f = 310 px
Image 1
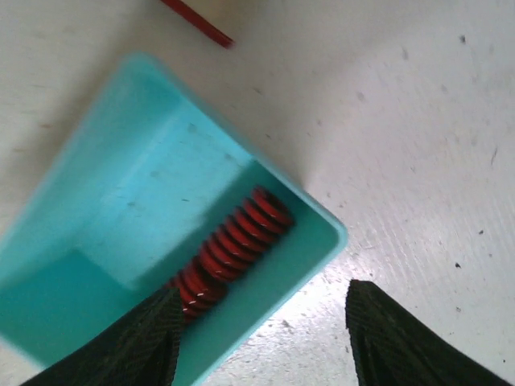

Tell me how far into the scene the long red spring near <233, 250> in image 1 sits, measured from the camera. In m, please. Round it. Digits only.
0.17
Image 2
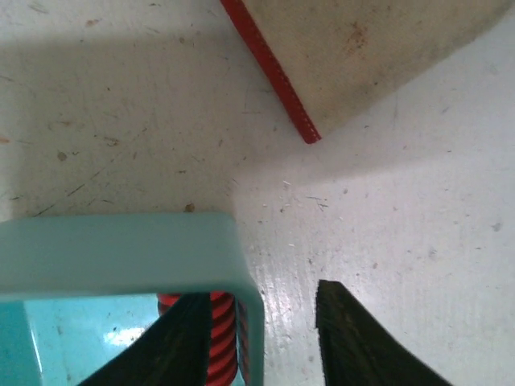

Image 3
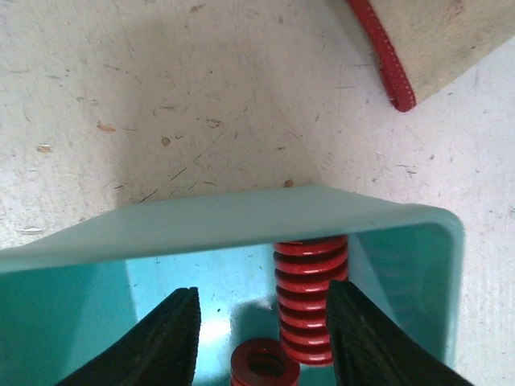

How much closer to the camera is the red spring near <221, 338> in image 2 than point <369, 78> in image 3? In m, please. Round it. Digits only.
0.02
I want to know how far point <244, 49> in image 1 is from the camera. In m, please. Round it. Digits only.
0.17
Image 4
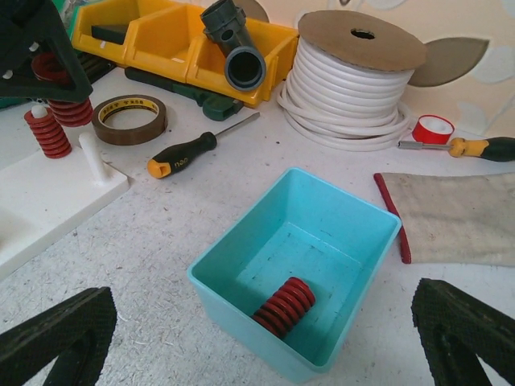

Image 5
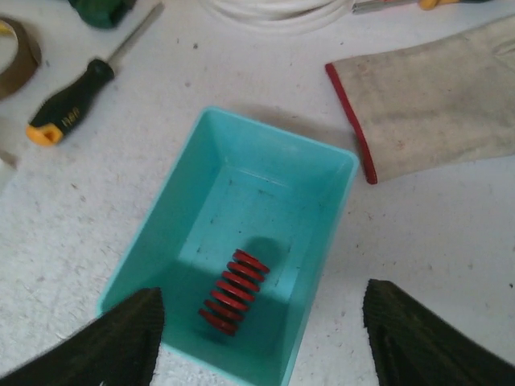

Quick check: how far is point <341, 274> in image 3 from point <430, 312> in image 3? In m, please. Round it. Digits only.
0.04
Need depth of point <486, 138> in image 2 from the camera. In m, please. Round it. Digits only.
0.13
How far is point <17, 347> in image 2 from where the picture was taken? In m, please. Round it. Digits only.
0.14
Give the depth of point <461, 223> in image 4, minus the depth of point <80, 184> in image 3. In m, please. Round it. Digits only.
0.20
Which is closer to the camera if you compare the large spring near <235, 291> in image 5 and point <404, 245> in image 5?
large spring near <235, 291> in image 5
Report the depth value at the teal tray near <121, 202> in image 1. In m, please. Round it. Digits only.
0.20
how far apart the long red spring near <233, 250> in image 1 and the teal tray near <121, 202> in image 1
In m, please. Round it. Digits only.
0.08
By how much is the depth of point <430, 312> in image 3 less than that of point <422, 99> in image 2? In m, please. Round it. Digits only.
0.05
